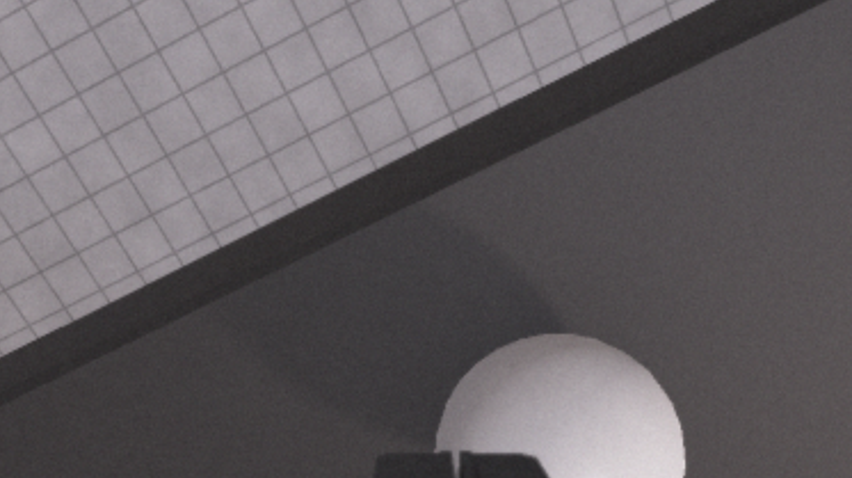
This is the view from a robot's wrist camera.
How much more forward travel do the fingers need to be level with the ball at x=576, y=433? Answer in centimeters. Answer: Something like 3.9 cm.
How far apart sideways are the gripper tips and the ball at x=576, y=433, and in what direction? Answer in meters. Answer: Roughly 0.023 m right for the ball at x=576, y=433.
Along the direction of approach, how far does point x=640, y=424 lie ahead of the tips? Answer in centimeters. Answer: 4.2 cm.
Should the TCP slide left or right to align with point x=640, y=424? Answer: Looks like right.
